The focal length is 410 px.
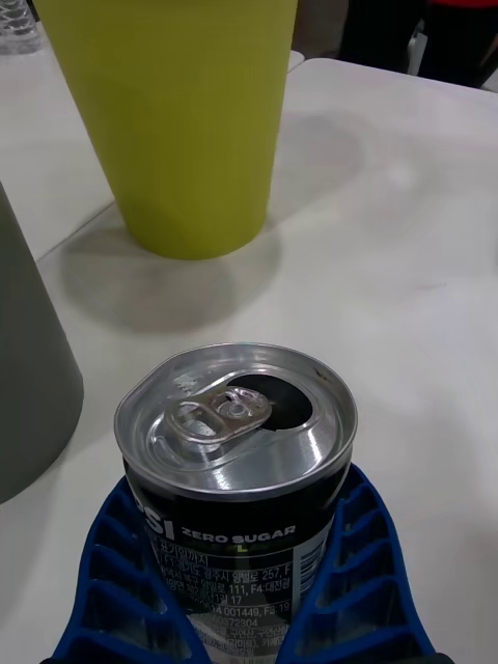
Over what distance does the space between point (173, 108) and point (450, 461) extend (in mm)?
315

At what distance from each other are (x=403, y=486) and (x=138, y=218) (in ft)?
1.043

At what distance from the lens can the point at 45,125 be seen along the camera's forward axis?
23.35 inches

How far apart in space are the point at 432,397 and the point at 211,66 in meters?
0.284

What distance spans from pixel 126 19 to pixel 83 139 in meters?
0.377

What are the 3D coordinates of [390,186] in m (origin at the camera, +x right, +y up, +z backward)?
(0.172, 0.178, -0.488)

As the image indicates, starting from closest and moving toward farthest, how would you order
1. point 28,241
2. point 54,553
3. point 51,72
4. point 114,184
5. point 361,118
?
point 54,553 → point 114,184 → point 28,241 → point 361,118 → point 51,72

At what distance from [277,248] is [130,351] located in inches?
7.23

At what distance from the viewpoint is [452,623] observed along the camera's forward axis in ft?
0.749

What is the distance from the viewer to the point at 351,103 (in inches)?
24.55

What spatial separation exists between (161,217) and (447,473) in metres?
0.311

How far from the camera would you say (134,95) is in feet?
0.909

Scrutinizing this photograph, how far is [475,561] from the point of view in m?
0.247

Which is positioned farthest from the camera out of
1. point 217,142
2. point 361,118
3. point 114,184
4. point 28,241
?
point 361,118

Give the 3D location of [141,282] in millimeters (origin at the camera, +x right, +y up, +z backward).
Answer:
(-103, 50, -395)

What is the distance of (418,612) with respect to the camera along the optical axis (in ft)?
0.761

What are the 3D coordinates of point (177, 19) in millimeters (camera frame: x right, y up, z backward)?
(-41, 185, -237)

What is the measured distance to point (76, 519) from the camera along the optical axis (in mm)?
264

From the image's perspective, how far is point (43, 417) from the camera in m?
0.260

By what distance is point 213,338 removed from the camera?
1.158 feet

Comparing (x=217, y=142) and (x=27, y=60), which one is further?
(x=27, y=60)

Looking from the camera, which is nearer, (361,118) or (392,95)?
(361,118)

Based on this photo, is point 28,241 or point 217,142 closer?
point 217,142
